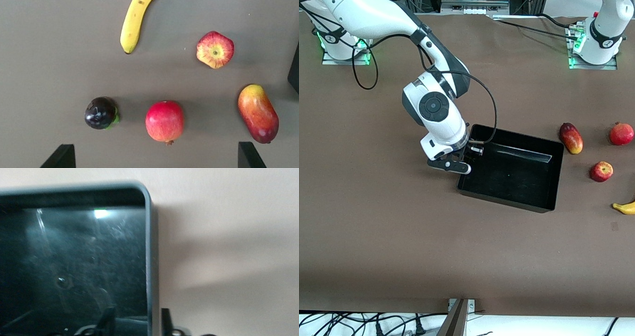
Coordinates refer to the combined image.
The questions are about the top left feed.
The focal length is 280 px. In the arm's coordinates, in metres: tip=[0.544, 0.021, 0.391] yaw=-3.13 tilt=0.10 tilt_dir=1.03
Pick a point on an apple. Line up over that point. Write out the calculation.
Apple: at (216, 50)
Spot straight below the gripper: (180, 42)
Offset right in the image ≈ 0.064 m
Offset up in the image ≈ -0.005 m
Image right, in the arm's axes = (cos(yaw), sin(yaw)) = (cos(-3.13), sin(-3.13)) = (-1.000, -0.012)
Image up, in the arm's axes = (-sin(yaw), cos(yaw)) = (0.012, -1.000)
Move = offset right × image right + offset up × image up = 0.064 × (-1.000, -0.012) + (-0.005) × (0.012, -1.000) = (-0.064, 0.004) m
New position = tip + move = (0.544, 0.021) + (-0.064, 0.004) = (0.480, 0.025) m
Length of the move = √((-0.064)² + 0.004²) = 0.064 m
Lined up to begin with (within 0.02 m)? 0.064 ≥ 0.02, so no
